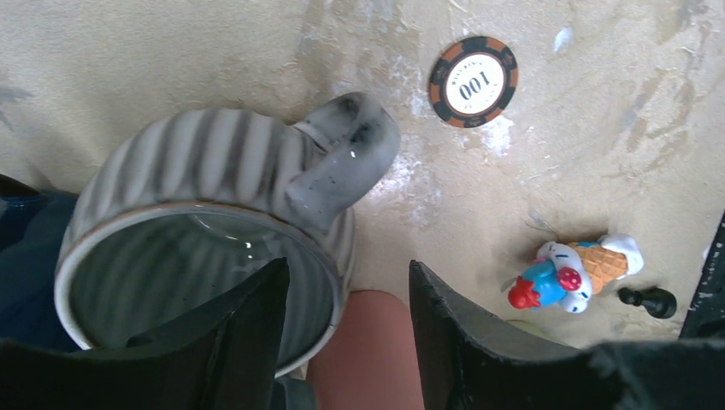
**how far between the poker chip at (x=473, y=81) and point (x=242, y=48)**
Looks like 9.7cm.

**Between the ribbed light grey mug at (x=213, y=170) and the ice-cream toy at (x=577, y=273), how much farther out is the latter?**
Estimated 8.7cm.

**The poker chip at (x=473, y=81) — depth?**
About 15.9cm from the camera.

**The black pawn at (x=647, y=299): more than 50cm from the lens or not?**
no

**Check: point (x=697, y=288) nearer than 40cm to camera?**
yes

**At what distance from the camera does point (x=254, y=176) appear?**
The depth is 10.4cm.

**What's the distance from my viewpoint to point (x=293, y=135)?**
That's 12.6cm.

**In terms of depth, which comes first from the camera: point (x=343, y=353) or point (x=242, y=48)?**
Point (x=242, y=48), I think.

